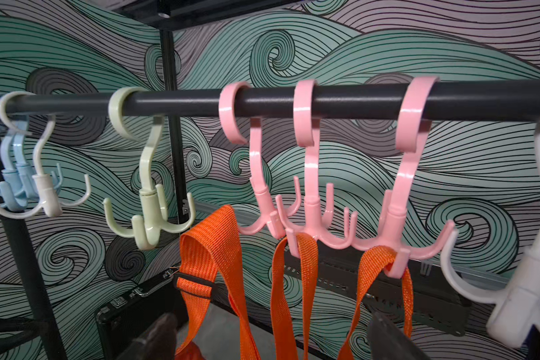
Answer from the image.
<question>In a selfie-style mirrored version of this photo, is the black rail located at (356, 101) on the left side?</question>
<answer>yes</answer>
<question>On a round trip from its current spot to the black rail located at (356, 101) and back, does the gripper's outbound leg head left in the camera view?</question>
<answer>no</answer>
